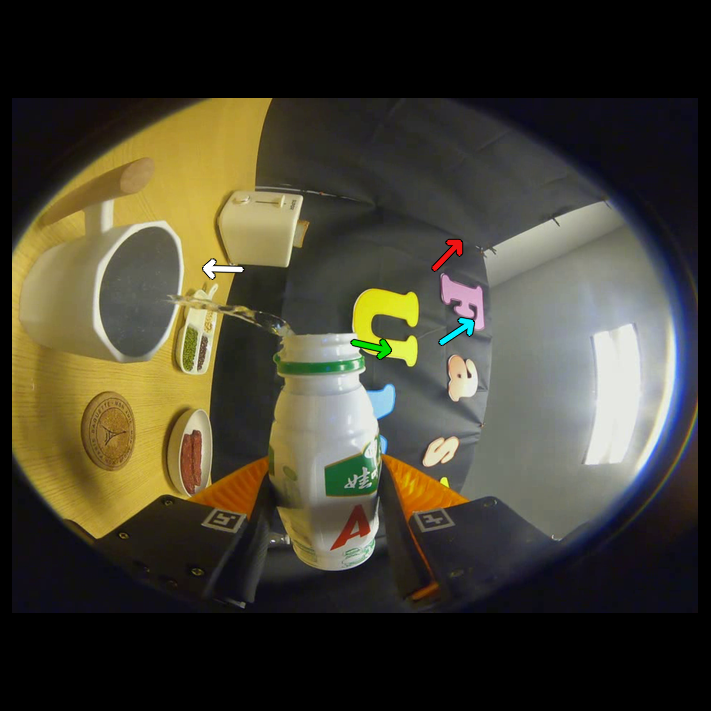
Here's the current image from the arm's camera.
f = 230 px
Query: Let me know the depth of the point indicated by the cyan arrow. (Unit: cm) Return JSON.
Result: {"result_cm": 125.3}
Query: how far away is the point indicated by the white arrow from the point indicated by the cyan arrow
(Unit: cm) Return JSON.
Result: {"result_cm": 131.9}
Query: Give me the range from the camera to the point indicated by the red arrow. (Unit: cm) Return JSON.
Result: {"result_cm": 133.2}
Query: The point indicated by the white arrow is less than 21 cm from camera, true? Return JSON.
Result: {"result": false}
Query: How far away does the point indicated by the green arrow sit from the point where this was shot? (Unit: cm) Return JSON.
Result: {"result_cm": 97.4}
